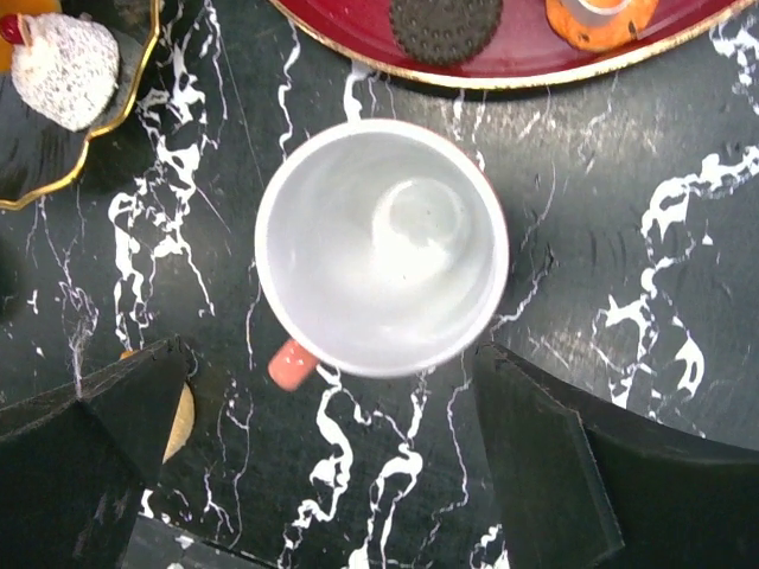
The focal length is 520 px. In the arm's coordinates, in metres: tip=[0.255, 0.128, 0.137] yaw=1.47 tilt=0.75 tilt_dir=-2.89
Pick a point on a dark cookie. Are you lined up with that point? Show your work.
Dark cookie: pixel (444, 29)
Going straight down, the gripper lands at: (371, 312)
Gap right in the image ≈ 0.018 m
Gap up in the image ≈ 0.118 m
Image right, in the arm's axes = (cos(yaw), sin(yaw)) = (cos(1.47), sin(1.47)) = (0.101, 0.995)
Image up, in the arm's axes = (-sin(yaw), cos(yaw)) = (-0.995, 0.101)
Move = gap right × image right + gap up × image up = 0.018 × (0.101, 0.995) + 0.118 × (-0.995, 0.101) = (-0.116, 0.030) m
New position = tip + move = (0.255, 0.128) + (-0.116, 0.030) = (0.139, 0.158) m
Length of the move = √((-0.116)² + 0.030²) = 0.120 m
Lined up (within 0.02 m)? 0.120 ≥ 0.02, so no
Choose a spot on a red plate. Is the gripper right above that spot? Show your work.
Red plate: pixel (527, 58)
Going straight down, the gripper lands at: (371, 312)
Gap right in the image ≈ 0.054 m
Gap up in the image ≈ 0.105 m
Image right, in the arm's axes = (cos(yaw), sin(yaw)) = (cos(1.47), sin(1.47)) = (0.101, 0.995)
Image up, in the arm's axes = (-sin(yaw), cos(yaw)) = (-0.995, 0.101)
Move = gap right × image right + gap up × image up = 0.054 × (0.101, 0.995) + 0.105 × (-0.995, 0.101) = (-0.099, 0.064) m
New position = tip + move = (0.255, 0.128) + (-0.099, 0.064) = (0.156, 0.192) m
Length of the move = √((-0.099)² + 0.064²) = 0.118 m
Lined up (within 0.02 m)? 0.118 ≥ 0.02, so no
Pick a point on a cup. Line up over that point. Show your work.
Cup: pixel (381, 245)
Going straight down, the gripper lands at: (371, 312)
Gap right in the image ≈ -0.012 m
Gap up in the image ≈ 0.020 m
Image right, in the arm's axes = (cos(yaw), sin(yaw)) = (cos(1.47), sin(1.47)) = (0.101, 0.995)
Image up, in the arm's axes = (-sin(yaw), cos(yaw)) = (-0.995, 0.101)
Move = gap right × image right + gap up × image up = -0.012 × (0.101, 0.995) + 0.020 × (-0.995, 0.101) = (-0.021, -0.010) m
New position = tip + move = (0.255, 0.128) + (-0.021, -0.010) = (0.234, 0.118) m
Length of the move = √((-0.021)² + (-0.010)²) = 0.023 m
Already lined up (within 0.02 m)? 0.023 ≥ 0.02, so no
